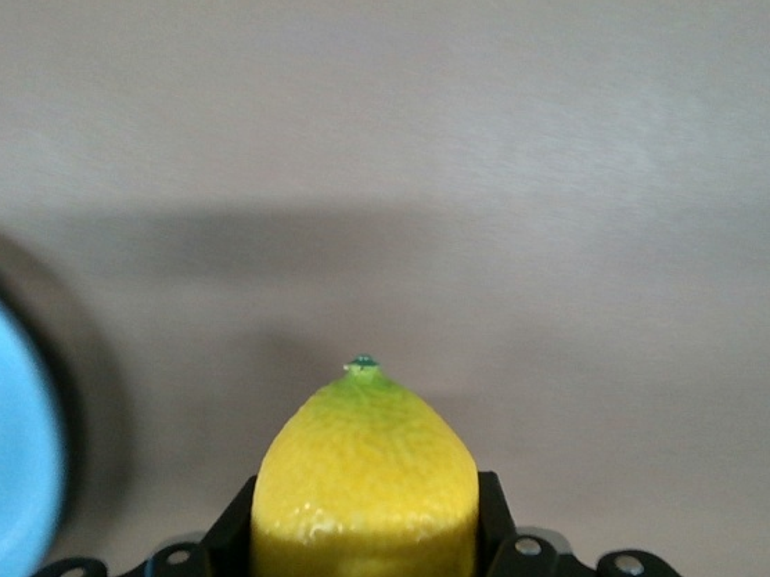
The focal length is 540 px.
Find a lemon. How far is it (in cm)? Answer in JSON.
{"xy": [366, 511], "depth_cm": 10.7}
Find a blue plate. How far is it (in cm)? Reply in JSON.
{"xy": [11, 424], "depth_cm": 22.9}
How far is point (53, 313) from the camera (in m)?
0.23
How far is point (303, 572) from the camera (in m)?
0.11
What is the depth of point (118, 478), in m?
0.24
